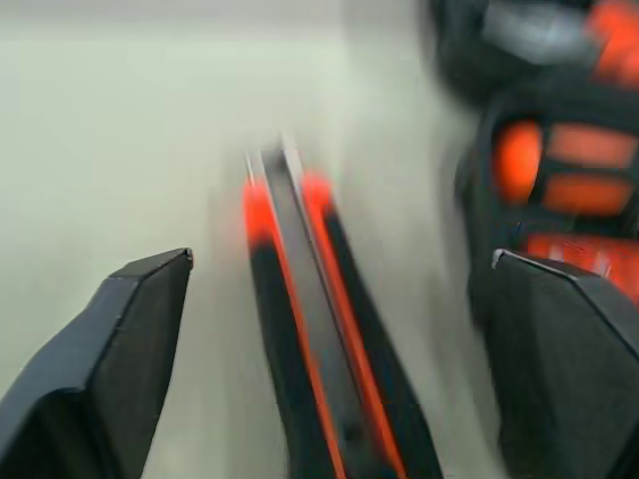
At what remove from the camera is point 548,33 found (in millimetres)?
159

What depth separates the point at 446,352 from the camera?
116 mm

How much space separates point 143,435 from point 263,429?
34 millimetres

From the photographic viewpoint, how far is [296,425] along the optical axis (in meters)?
0.094

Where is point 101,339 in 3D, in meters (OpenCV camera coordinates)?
(-0.031, 0.014, 0.063)

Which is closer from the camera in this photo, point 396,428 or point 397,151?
point 396,428

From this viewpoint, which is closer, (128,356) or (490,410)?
(128,356)

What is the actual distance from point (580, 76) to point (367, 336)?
0.384 ft

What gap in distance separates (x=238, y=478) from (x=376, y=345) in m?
0.041

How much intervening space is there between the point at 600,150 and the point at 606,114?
0.015 metres

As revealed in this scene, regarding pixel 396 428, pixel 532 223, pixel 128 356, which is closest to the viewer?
pixel 128 356

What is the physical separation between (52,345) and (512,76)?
5.95 inches

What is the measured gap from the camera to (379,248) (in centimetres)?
12.6

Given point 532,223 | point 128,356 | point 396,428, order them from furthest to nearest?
1. point 532,223
2. point 396,428
3. point 128,356

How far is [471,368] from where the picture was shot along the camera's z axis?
0.115 meters

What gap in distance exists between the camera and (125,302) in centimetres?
6.9

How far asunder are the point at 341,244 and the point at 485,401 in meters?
0.053

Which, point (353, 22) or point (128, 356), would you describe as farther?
point (353, 22)

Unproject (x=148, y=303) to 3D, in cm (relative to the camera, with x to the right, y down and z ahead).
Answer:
(-2.9, 1.1, 7.5)

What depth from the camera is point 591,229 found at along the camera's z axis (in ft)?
0.430

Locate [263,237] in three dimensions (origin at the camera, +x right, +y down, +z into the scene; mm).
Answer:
(-14, 0, 116)

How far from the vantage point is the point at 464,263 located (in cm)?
12.9

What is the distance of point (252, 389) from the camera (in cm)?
10.3
